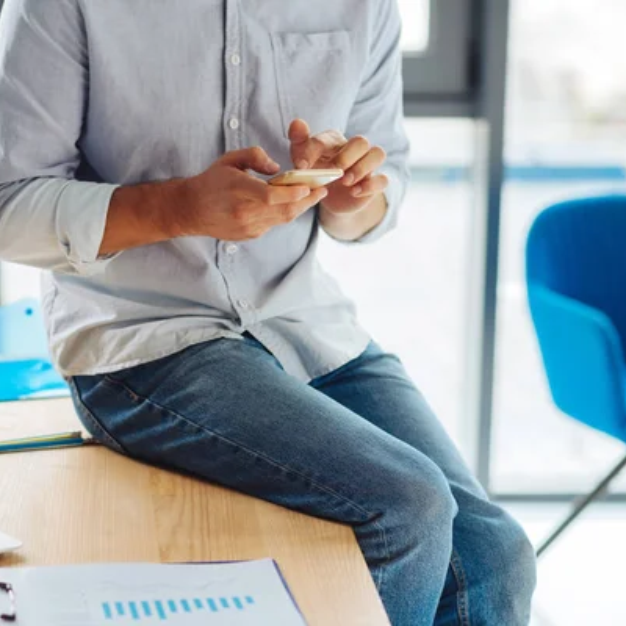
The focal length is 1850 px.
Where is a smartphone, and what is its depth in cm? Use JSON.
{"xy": [307, 177], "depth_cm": 212.6}
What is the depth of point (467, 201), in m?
3.724
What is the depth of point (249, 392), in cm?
222.2
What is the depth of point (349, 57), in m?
2.460
